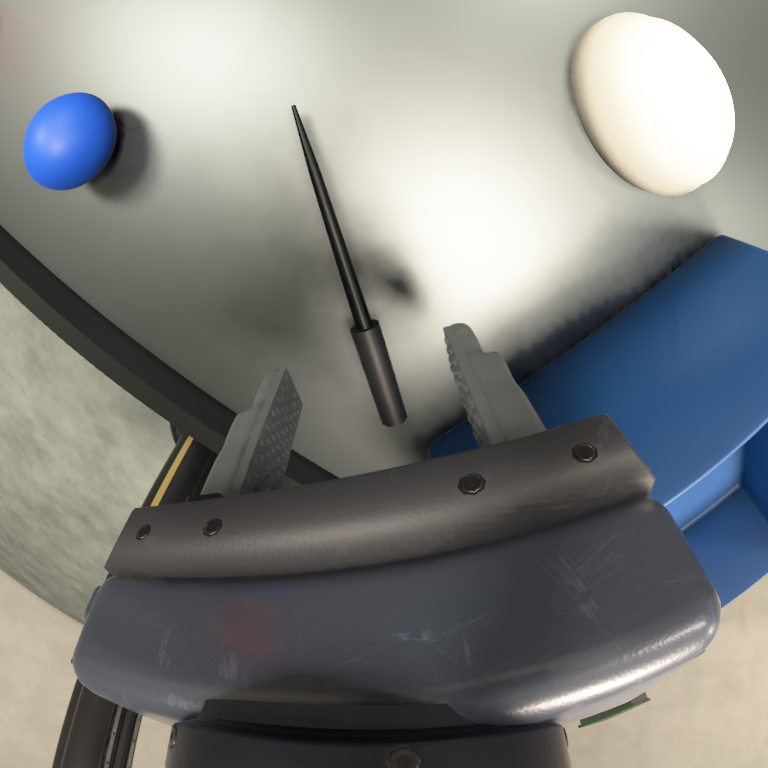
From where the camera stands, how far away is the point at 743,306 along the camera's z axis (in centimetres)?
12.6

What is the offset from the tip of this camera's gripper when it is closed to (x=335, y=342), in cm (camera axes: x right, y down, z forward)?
(-2.0, -1.6, 4.7)

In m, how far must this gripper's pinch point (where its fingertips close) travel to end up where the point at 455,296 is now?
0.07

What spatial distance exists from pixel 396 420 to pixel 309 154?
5.74 inches

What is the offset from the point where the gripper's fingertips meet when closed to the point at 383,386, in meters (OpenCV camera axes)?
(0.006, 0.008, 0.044)

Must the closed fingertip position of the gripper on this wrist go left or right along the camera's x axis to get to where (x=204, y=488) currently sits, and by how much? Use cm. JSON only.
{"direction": "left", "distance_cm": 4.6}

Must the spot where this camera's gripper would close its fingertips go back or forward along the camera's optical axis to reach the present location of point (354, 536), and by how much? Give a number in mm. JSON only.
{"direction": "back", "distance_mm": 98}

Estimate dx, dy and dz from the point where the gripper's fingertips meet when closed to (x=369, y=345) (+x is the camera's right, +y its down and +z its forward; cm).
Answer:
(-0.1, -1.2, 3.2)

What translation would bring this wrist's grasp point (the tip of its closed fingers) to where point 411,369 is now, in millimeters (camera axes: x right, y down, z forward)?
(22, -1, 57)

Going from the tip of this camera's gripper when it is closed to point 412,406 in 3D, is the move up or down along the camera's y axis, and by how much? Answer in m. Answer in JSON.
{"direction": "down", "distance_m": 0.020}

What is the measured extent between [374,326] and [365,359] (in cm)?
1.8

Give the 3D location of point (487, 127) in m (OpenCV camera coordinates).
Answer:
(0.050, -0.123, 0.147)

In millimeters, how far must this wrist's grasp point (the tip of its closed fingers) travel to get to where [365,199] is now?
82

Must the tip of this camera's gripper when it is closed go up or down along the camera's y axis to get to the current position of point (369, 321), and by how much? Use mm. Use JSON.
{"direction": "up", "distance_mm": 24}

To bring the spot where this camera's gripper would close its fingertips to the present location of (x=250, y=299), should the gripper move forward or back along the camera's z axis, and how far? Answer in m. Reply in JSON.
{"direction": "forward", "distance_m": 0.032}

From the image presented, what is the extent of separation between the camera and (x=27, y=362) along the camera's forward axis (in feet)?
3.65

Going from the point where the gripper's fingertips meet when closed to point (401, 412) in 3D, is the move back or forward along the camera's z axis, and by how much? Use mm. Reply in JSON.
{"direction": "forward", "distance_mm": 56}

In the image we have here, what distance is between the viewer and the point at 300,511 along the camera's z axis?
0.213 ft

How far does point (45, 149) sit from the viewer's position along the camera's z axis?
9.3 centimetres
